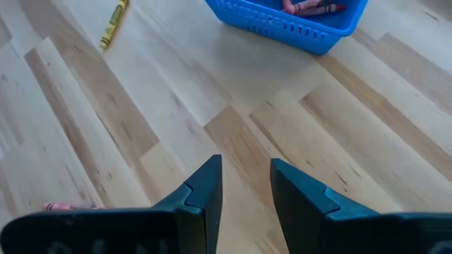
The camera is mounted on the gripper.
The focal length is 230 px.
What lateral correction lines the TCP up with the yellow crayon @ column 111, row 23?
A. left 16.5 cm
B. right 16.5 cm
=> A
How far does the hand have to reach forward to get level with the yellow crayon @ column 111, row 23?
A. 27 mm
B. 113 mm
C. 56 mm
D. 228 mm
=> D
